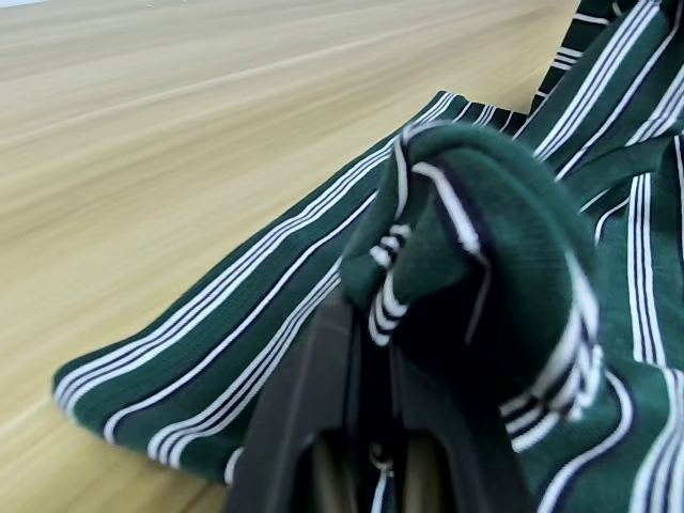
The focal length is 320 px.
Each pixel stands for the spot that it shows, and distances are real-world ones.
**Work out how far the spot at [196, 463] is from the spot at [25, 361].**
77mm

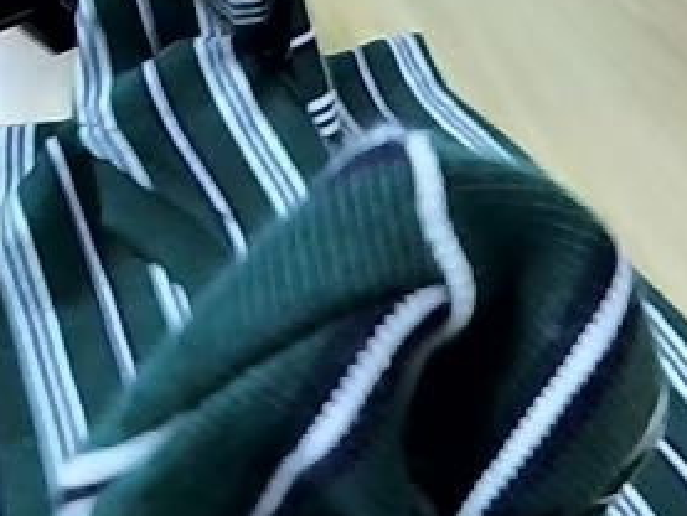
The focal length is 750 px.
**Work out how far the spot at [653, 164] is from the spot at [328, 135].**
106mm

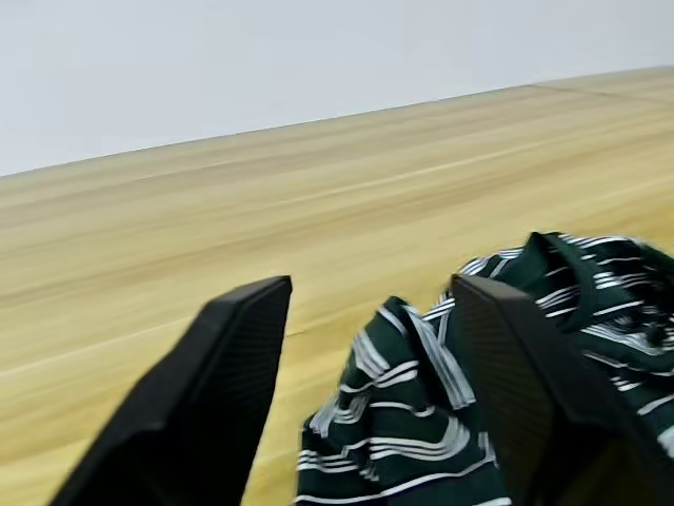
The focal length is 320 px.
**Work out how far the spot at [241, 365] is from the spot at [6, 314].**
346mm

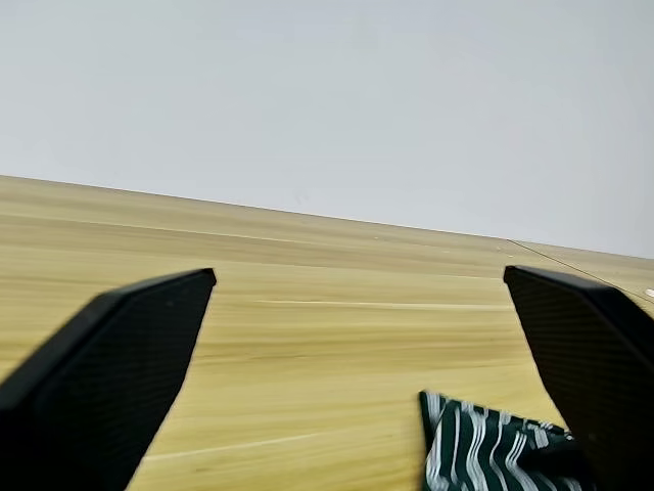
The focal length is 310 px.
**Work out how far the spot at [153, 108] is from the spot at [168, 330].**
698mm

